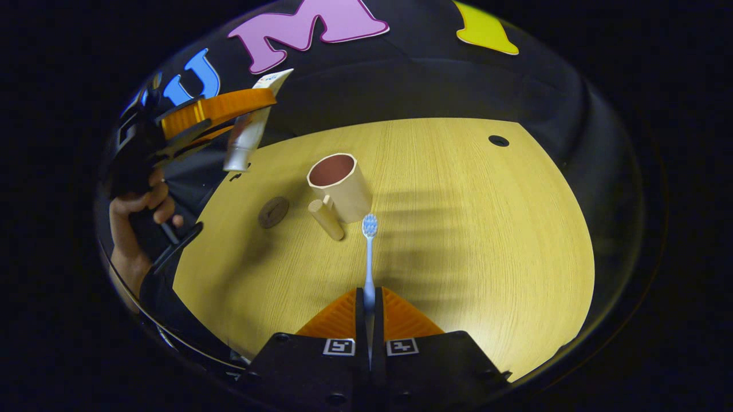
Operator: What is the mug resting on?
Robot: The mug is resting on the table.
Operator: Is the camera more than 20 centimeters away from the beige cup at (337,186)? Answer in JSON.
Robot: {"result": true}
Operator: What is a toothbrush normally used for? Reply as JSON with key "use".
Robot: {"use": "cleaning teeth"}
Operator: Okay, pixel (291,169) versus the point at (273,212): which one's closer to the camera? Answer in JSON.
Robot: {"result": "point at (273,212)"}
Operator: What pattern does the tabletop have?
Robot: light wood grain
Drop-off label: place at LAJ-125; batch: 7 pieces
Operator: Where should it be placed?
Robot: It should be placed at LAJ-125.
